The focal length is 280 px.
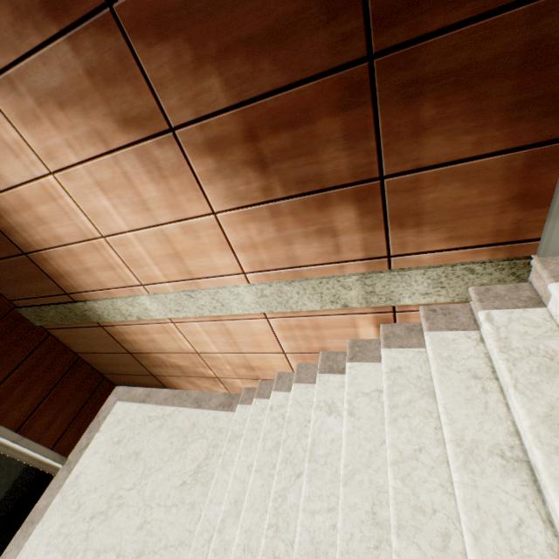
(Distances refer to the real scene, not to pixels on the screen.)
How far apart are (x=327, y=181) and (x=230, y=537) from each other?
265 cm

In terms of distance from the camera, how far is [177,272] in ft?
7.30

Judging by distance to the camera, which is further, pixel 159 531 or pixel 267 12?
pixel 159 531

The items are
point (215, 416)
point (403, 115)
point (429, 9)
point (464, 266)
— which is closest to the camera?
point (429, 9)

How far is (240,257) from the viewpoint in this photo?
1972mm

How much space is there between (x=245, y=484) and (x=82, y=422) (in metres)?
2.74

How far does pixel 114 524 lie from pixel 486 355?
365 centimetres

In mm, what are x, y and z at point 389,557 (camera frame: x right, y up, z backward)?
(516, -1310, -1316)

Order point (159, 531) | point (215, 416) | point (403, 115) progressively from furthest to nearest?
point (215, 416), point (159, 531), point (403, 115)

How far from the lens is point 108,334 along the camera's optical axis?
10.4 ft

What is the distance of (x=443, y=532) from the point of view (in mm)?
1203

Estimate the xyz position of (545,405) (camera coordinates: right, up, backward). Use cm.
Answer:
(108, -51, -114)

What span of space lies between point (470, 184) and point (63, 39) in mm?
2041

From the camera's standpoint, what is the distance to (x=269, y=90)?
1265 millimetres

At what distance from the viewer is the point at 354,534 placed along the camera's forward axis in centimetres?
142

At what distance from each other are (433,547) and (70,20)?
2.79 m

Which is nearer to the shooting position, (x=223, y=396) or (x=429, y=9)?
(x=429, y=9)

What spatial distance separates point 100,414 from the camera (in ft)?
12.9

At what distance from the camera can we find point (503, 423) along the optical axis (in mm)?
1281

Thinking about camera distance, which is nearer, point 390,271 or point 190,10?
point 190,10

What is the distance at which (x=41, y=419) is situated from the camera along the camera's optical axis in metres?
3.33

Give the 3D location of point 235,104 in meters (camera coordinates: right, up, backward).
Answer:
(-0.21, 0.83, -1.33)

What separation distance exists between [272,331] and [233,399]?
1.49 metres
